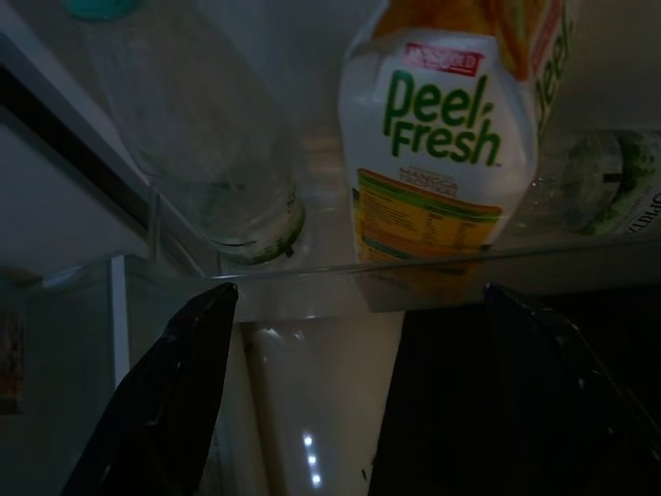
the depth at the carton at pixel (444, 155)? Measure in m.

about 0.120 metres

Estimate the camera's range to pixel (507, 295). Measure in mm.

about 98 millimetres

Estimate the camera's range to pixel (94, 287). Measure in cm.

about 32.5 centimetres

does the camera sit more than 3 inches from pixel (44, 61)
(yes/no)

yes

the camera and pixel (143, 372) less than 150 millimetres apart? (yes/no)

yes

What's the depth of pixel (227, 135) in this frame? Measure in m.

about 0.160 metres

